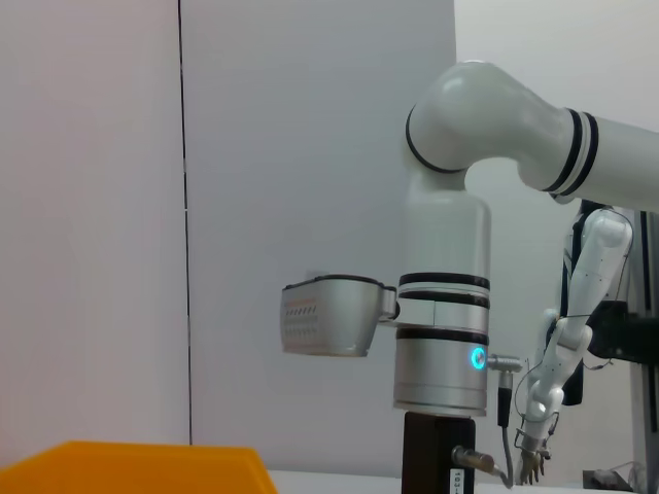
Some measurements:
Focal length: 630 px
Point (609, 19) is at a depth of 220.5 centimetres.
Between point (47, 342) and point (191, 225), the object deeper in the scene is point (191, 225).
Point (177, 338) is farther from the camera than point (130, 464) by 33.7 centimetres.
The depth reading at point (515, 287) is 224.0 centimetres.
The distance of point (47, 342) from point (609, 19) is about 220.9 centimetres.
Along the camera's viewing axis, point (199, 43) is 92.5 centimetres out.
